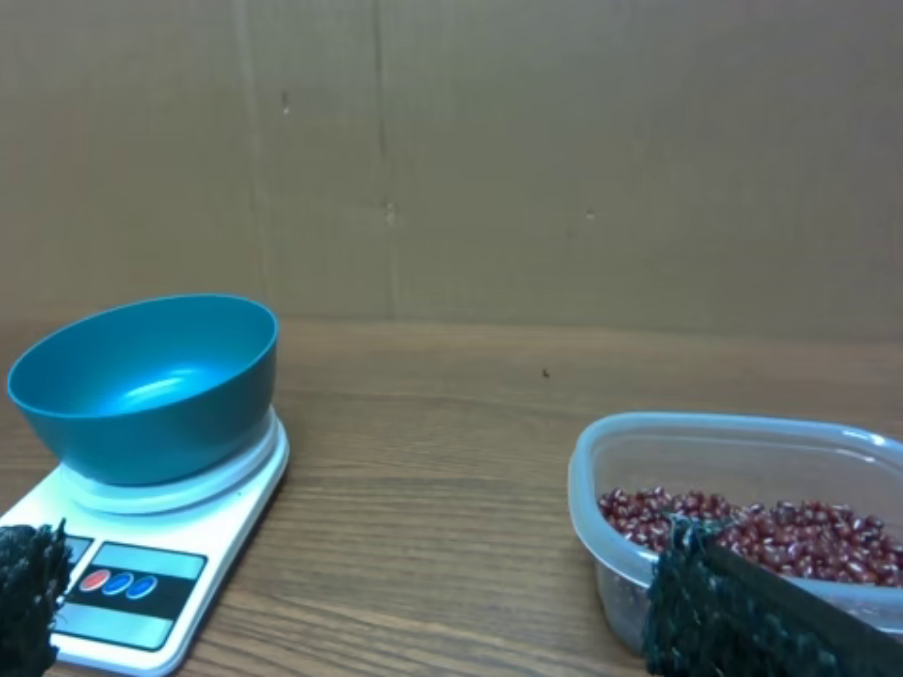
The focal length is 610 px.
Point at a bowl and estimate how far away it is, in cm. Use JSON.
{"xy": [140, 388], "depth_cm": 45.4}
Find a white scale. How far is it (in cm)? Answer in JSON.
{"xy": [157, 536], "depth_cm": 34.4}
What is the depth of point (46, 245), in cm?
74.9
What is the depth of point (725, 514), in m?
0.30
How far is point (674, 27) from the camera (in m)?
0.48
